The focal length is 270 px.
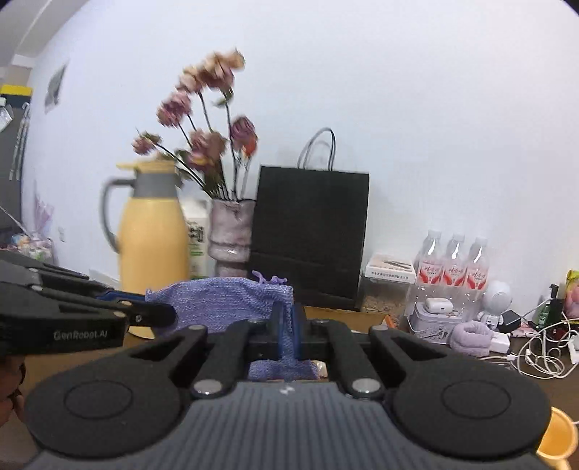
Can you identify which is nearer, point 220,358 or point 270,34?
point 220,358

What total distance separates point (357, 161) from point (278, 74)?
0.31 m

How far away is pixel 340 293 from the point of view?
0.55 metres

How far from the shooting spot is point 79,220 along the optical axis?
1040mm

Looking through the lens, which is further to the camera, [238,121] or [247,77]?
[247,77]

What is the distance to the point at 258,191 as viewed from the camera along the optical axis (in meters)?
0.58

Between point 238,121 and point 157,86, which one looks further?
point 157,86

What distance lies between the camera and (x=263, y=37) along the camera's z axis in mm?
597

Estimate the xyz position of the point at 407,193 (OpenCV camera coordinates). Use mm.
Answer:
(266, -112, 567)

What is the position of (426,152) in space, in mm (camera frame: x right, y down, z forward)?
(309, -206, 533)

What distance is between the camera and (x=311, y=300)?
0.57 metres

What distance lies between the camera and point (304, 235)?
0.56 metres

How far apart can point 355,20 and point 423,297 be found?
0.71m

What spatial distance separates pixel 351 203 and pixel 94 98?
4.177 feet

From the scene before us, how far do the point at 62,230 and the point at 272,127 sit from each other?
1378mm

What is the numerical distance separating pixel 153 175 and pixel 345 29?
1.927ft

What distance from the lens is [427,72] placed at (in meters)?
0.49

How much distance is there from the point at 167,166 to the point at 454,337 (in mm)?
608

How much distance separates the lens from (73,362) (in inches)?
11.54

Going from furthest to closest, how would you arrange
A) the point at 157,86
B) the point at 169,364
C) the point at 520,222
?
1. the point at 157,86
2. the point at 520,222
3. the point at 169,364

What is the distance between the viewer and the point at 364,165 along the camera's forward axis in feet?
1.93

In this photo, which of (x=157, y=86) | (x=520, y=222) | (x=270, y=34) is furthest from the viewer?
(x=157, y=86)

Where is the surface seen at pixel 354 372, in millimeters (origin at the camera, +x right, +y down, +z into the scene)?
(16, 33, 61)
